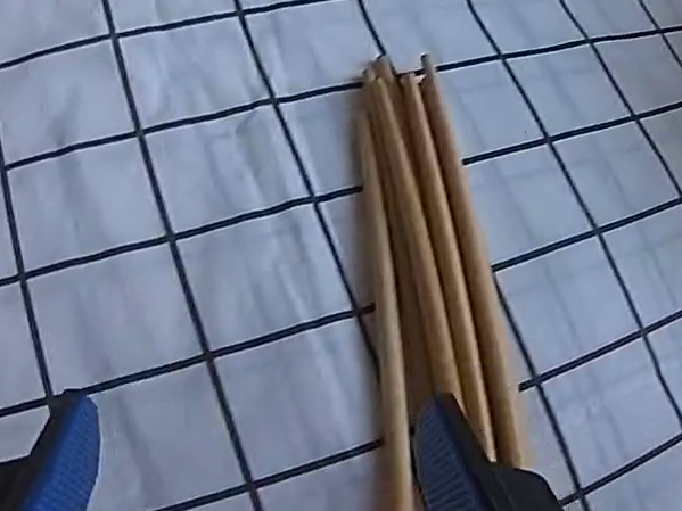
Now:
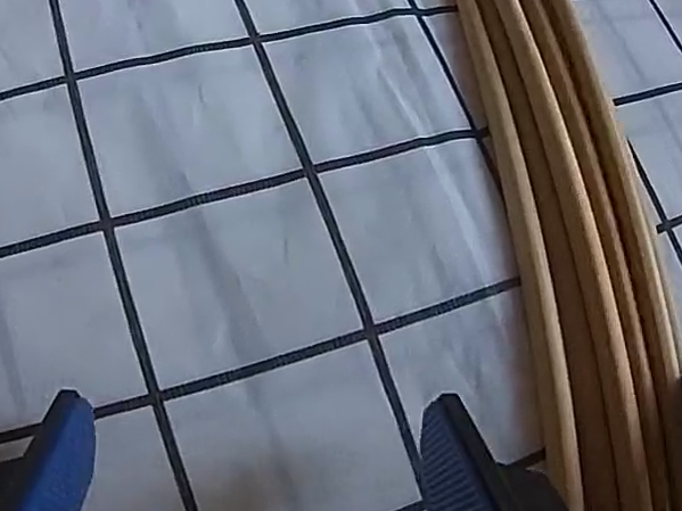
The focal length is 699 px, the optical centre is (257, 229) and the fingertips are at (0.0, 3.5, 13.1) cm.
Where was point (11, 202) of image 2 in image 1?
out of view
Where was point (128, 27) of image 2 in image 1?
[66, 230]
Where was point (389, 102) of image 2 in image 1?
[280, 291]
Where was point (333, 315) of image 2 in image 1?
[221, 473]
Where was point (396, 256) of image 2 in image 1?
[274, 425]
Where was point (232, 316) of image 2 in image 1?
[144, 473]
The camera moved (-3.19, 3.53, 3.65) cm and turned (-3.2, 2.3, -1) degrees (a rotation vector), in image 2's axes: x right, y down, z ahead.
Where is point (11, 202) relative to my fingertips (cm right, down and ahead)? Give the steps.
Match in image 1: out of view, so can't triangulate
Depth by eye ~ 13.8 cm
Right of the camera ~ -5.1 cm
Down from the camera ~ -0.6 cm
From the fingertips = (right, down, depth) - fingertips = (-5.1, -0.6, 13.8) - (0.0, 3.5, 13.1) = (-5.1, -4.1, 0.7) cm
If I closed now, would that point be between the fingertips? no
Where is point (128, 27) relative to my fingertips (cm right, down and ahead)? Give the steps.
Match in image 1: (66, 230)
Lens distortion: small
With the camera's turn undone = (66, 230) rotated by (3.2, -2.3, 1) degrees = (36, 187)
Disparity in y = 187 - 27 = 160 px
Pixels from centre = 187 - 229 = -42 px
Depth = (focal length * move down - pixels from centre * move ahead) / disparity = (699 * 3.53 - (-42) * 3.65) / 160 = (2467.47 - (-153.3)) / 160 = 2620.77 / 160 = 16.4 cm
Right of the camera ~ -3.2 cm
Down from the camera ~ -4.9 cm
From the fingertips = (right, down, depth) - fingertips = (-3.2, -4.9, 16.4) - (0.0, 3.5, 13.1) = (-3.2, -8.4, 3.3) cm
If I closed now, would that point be between the fingertips? no
